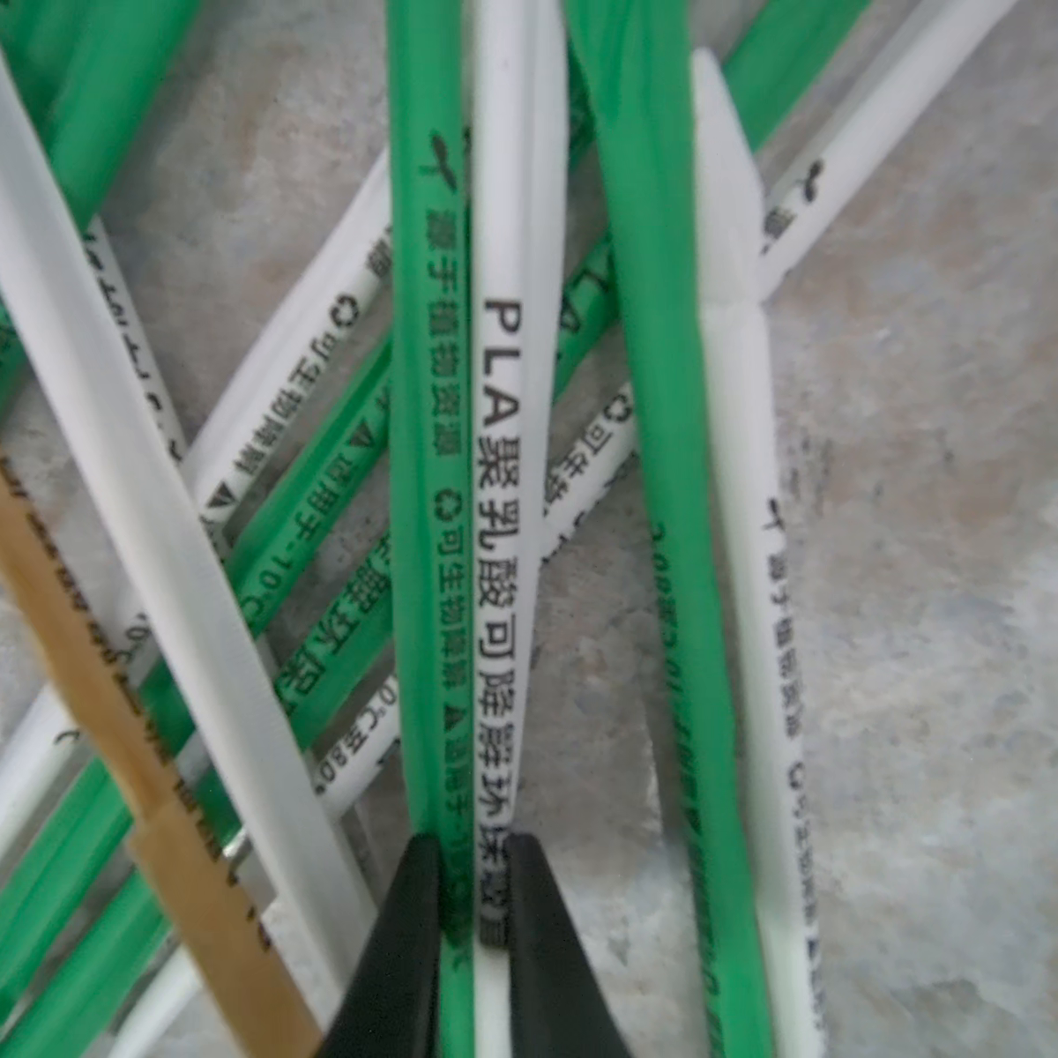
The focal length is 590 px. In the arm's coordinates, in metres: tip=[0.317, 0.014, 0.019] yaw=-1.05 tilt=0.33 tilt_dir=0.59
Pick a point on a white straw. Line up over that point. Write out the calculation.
White straw: pixel (321, 879)
Spot straight below the gripper: (493, 867)
Offset right in the picture ≈ -0.027 m
Offset up in the picture ≈ 0.001 m
Picture right, in the arm's axes = (cos(yaw), sin(yaw)) = (cos(-1.05), sin(-1.05)) = (0.498, -0.867)
Picture up, in the arm's axes = (-sin(yaw), cos(yaw)) = (0.867, 0.498)
Move = offset right × picture right + offset up × picture up = -0.027 × (0.498, -0.867) + 0.001 × (0.867, 0.498) = (-0.013, 0.024) m
Goal = tip + move = (0.317, 0.014) + (-0.013, 0.024) = (0.304, 0.038) m
Length of the move = √((-0.013)² + 0.024²) = 0.027 m
Lined up to begin with (within 0.02 m)? 0.027 ≥ 0.02, so no
